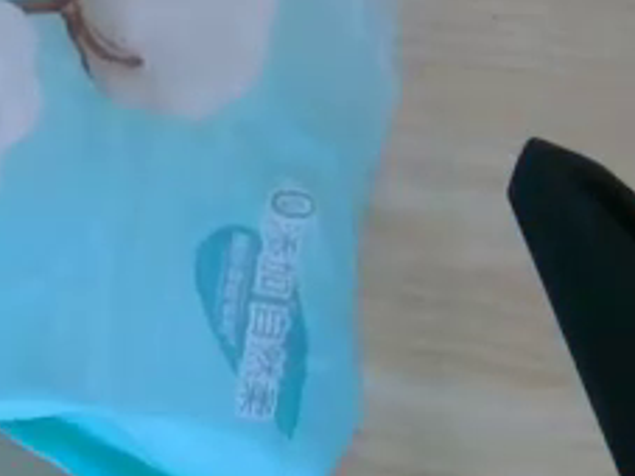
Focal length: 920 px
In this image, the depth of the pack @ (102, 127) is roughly 16.2 centimetres.
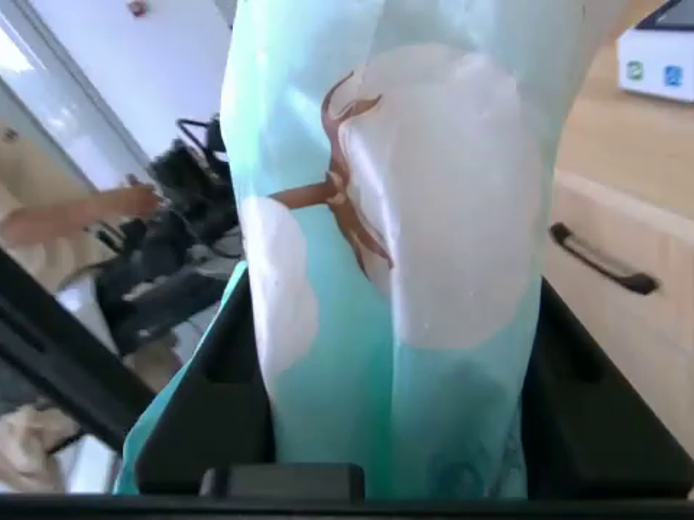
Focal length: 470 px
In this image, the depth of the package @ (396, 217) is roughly 7.0 centimetres.
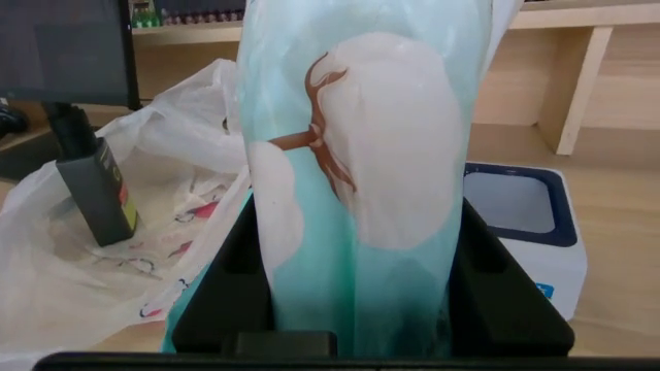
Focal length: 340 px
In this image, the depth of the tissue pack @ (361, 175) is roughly 7.0 centimetres.
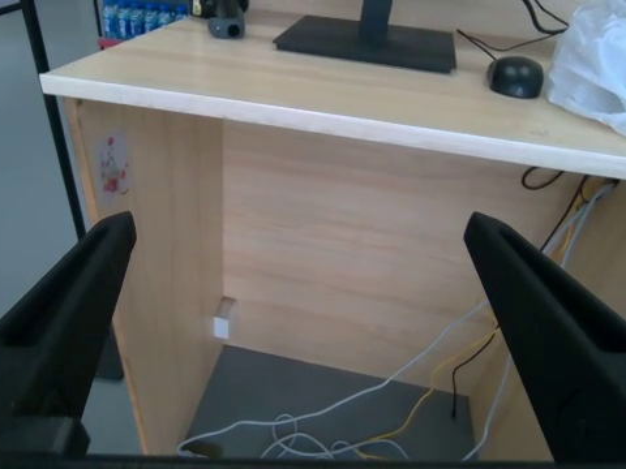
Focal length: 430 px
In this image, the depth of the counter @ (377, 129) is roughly 37.7 centimetres.
